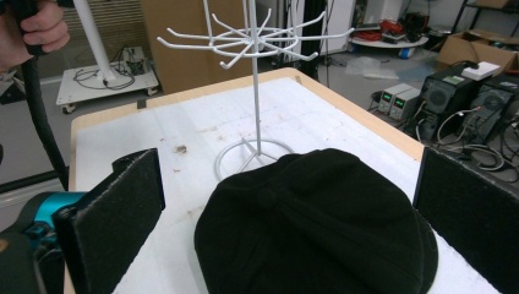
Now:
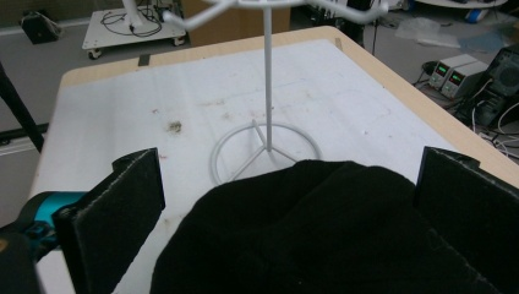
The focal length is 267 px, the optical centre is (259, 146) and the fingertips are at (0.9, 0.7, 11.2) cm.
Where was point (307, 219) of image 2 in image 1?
[294, 171]
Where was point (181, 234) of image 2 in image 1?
[216, 198]
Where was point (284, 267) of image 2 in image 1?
[286, 192]
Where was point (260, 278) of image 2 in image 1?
[273, 201]
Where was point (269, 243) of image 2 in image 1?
[275, 182]
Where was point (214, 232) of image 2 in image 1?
[239, 188]
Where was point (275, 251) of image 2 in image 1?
[279, 185]
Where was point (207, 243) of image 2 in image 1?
[235, 196]
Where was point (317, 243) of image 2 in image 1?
[302, 183]
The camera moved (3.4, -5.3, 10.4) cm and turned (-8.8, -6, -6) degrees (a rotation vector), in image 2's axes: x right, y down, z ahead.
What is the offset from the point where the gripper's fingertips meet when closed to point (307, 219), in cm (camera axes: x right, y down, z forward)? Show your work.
Match in image 1: (294, 171)
Lens distortion: small
Corrected for the turn = (294, 171) rotated by (8.8, 6, 6) degrees = (322, 135)
Shift in y = 135 − 219 = -84 px
Pixels from centre = 135 − 146 = -11 px
Depth = (focal length × move down − pixels from centre × move ahead) / shift = (267 × (-5.3) − (-11) × 10.4) / (-84) = (-1415.1 − (-114.4)) / (-84) = -1300.7 / (-84) = 15.5 cm
Right of the camera = (x − centre x) × depth / focal length = (307 − 259) × 15.5 / 267 = 2.8 cm
Down from the camera = (y − centre y) × depth / focal length = (219 − 146) × 15.5 / 267 = 4.2 cm
From the fingertips = (right, down, depth) − fingertips = (2.8, 4.2, 15.5) − (0.9, 0.7, 11.2) = (1.9, 3.5, 4.3) cm
Between the fingers? no
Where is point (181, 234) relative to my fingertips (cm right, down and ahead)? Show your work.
Match in image 1: (216, 198)
Lens distortion: small
Corrected for the turn = (216, 198) rotated by (8.8, 6, 6) degrees = (242, 153)
Shift in y = 153 − 234 = -81 px
Pixels from centre = 153 − 146 = 7 px
Depth = (focal length × move down − pixels from centre × move ahead) / shift = (267 × (-5.3) − 7 × 10.4) / (-81) = (-1415.1 − 72.8) / (-81) = -1487.9 / (-81) = 18.4 cm
Right of the camera = (x − centre x) × depth / focal length = (181 − 259) × 18.4 / 267 = -5.4 cm
Down from the camera = (y − centre y) × depth / focal length = (234 − 146) × 18.4 / 267 = 6.1 cm
From the fingertips = (right, down, depth) − fingertips = (-5.4, 6.1, 18.4) − (0.9, 0.7, 11.2) = (-6.3, 5.4, 7.2) cm
Between the fingers? no
